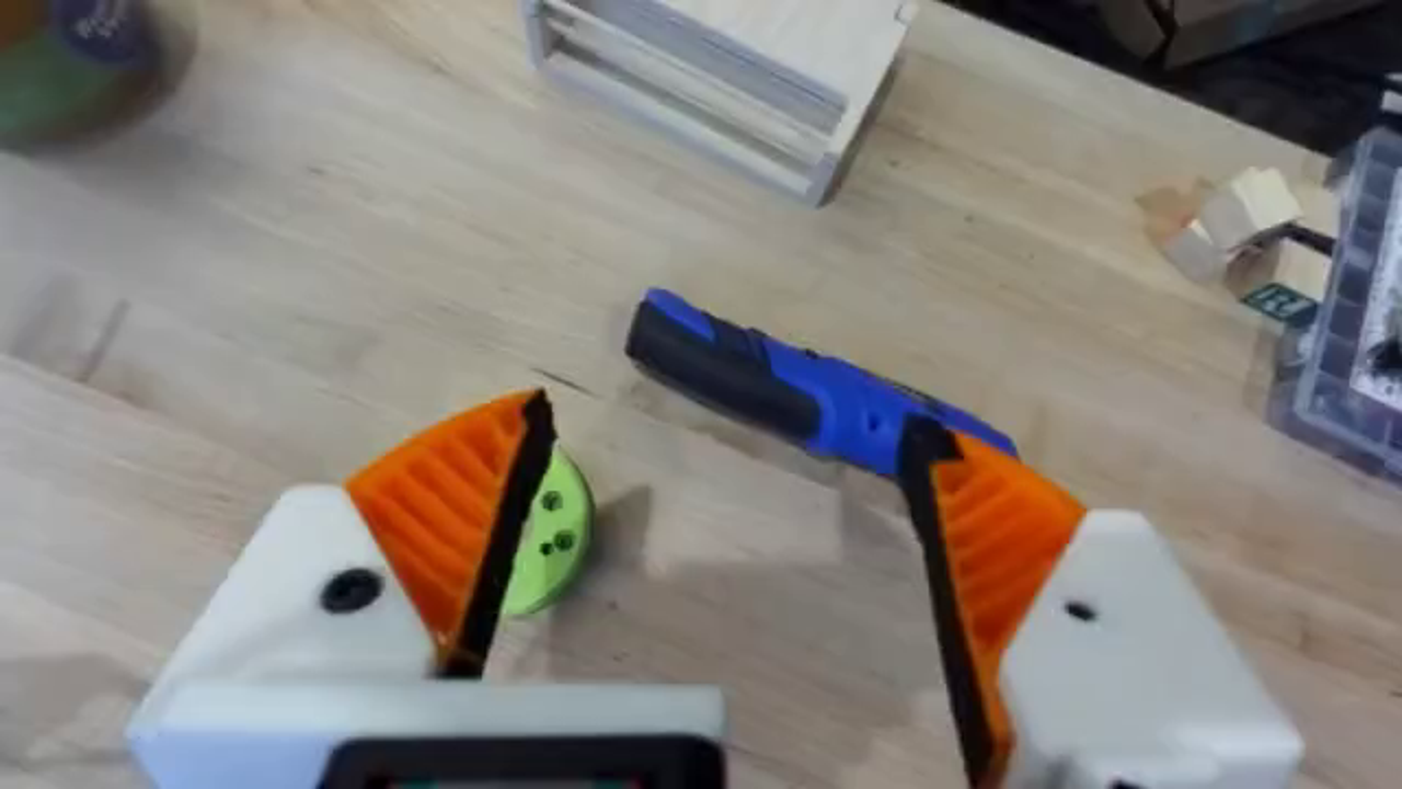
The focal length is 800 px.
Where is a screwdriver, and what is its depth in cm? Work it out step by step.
Location: (811, 395)
Opposite edges: (800, 446), (837, 357)
Apparent size = sqrt((837 - 800)^2 + (446 - 357)^2) = 96 px
True size: about 4.7 cm
Depth = focal length * true size / apparent size = 800 * 4.7 / 96 = 39.2 cm
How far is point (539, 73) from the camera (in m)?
0.457
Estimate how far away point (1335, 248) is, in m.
0.445
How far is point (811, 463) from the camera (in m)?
0.411
